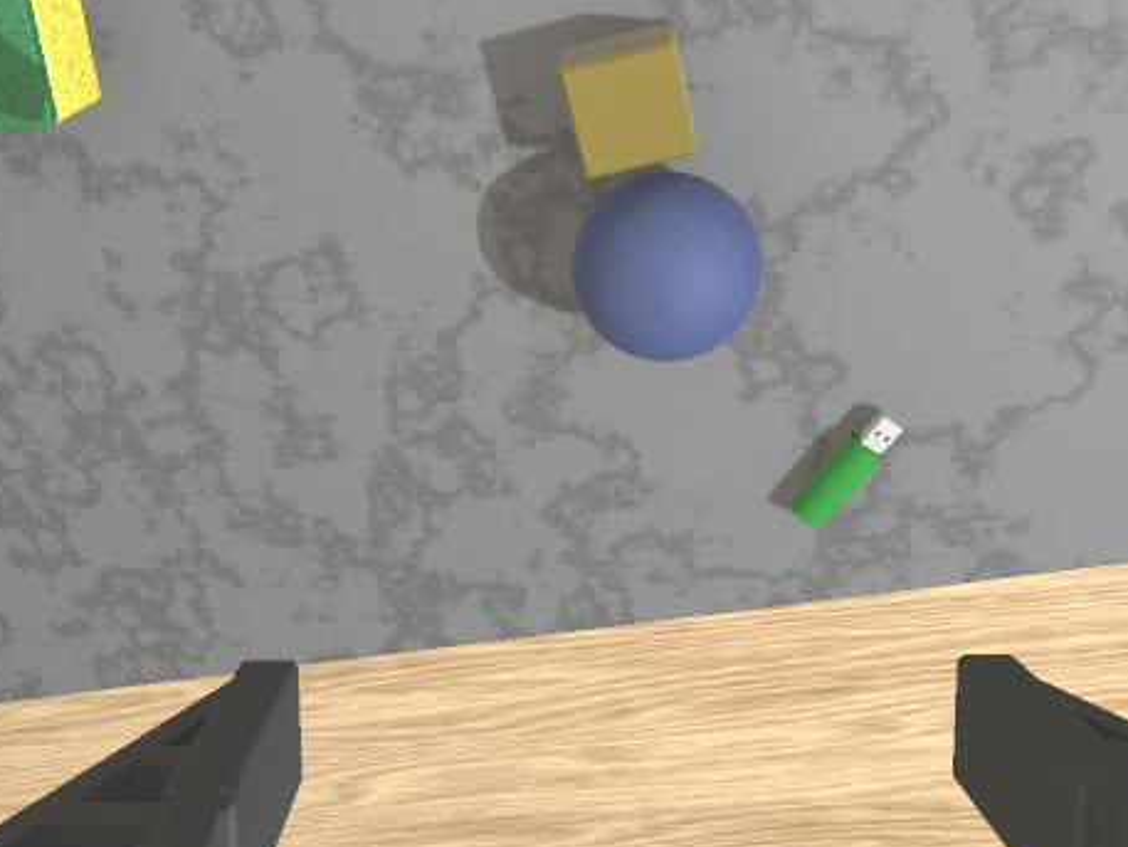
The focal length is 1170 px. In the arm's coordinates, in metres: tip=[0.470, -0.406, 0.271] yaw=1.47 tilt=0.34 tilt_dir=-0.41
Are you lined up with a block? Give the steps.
Block: pixel (628, 100)
Spot straight below the gripper: (648, 139)
Error right in the picture: about -0.006 m
Error up in the picture: about 0.011 m
Picture right, in the arm's axes = (cos(yaw), sin(yaw)) = (cos(1.47), sin(1.47)) = (0.101, 0.995)
Picture up, in the arm's axes = (-sin(yaw), cos(yaw)) = (-0.995, 0.101)
Move = error right * picture right + error up * picture up = -0.006 * (0.101, 0.995) + 0.011 * (-0.995, 0.101) = (-0.012, -0.005) m
Target = tip + move = (0.470, -0.406) + (-0.012, -0.005) = (0.458, -0.411) m
Distance to move = sqrt((-0.012)^2 + (-0.005)^2) = 0.013 m
Lined up (within 0.02 m)? 0.013 < 0.02, so yes
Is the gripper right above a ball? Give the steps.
Ball: pixel (667, 267)
Spot straight below the gripper: (648, 139)
Error right in the picture: about 0.007 m
Error up in the picture: about -0.029 m
Picture right, in the arm's axes = (cos(yaw), sin(yaw)) = (cos(1.47), sin(1.47)) = (0.101, 0.995)
Picture up, in the arm's axes = (-sin(yaw), cos(yaw)) = (-0.995, 0.101)
Move = error right * picture right + error up * picture up = 0.007 * (0.101, 0.995) + (-0.029) * (-0.995, 0.101) = (0.030, 0.004) m
Target = tip + move = (0.470, -0.406) + (0.030, 0.004) = (0.500, -0.402) m
Distance to move = sqrt(0.030^2 + 0.004^2) = 0.030 m
Lined up (within 0.02 m)? 0.030 >= 0.02, so no
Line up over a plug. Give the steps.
Plug: pixel (845, 470)
Spot straight below the gripper: (648, 139)
Error right in the picture: about 0.069 m
Error up in the picture: about -0.117 m
Picture right, in the arm's axes = (cos(yaw), sin(yaw)) = (cos(1.47), sin(1.47)) = (0.101, 0.995)
Picture up, in the arm's axes = (-sin(yaw), cos(yaw)) = (-0.995, 0.101)
Move = error right * picture right + error up * picture up = 0.069 * (0.101, 0.995) + (-0.117) * (-0.995, 0.101) = (0.123, 0.057) m
Target = tip + move = (0.470, -0.406) + (0.123, 0.057) = (0.593, -0.349) m
Distance to move = sqrt(0.123^2 + 0.057^2) = 0.136 m
Already lined up (within 0.02 m)? 0.136 >= 0.02, so no
